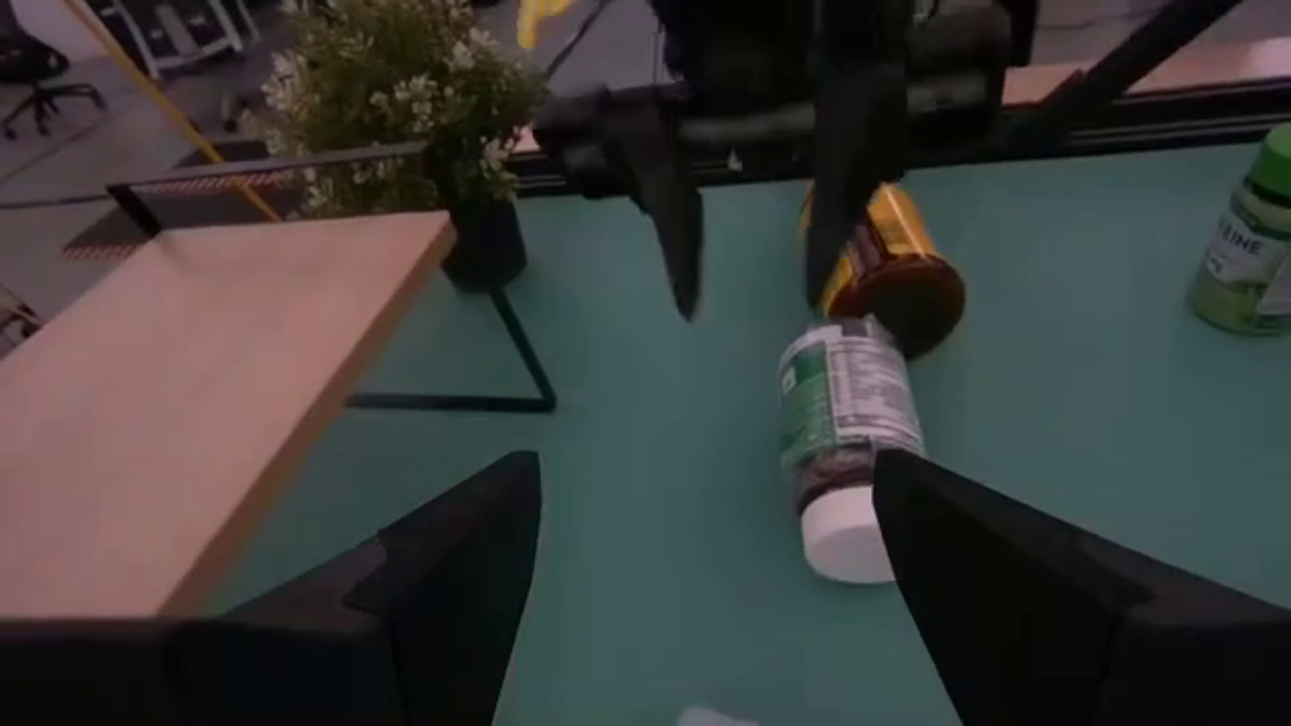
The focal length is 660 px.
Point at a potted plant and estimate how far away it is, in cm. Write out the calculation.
Pixel: (396, 73)
Endpoints: (255, 123), (508, 149)
Size in the image = sqrt((508 - 255)^2 + (149 - 123)^2) = 254 px
Real size: about 15.4 cm
Distance from the camera = focal length * real size / size in the image = 660 * 15.4 / 254 = 40.0 cm
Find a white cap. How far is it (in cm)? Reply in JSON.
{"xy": [844, 547], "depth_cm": 26.2}
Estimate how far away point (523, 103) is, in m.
0.43
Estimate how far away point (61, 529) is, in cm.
20.9
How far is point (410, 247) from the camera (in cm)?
29.1
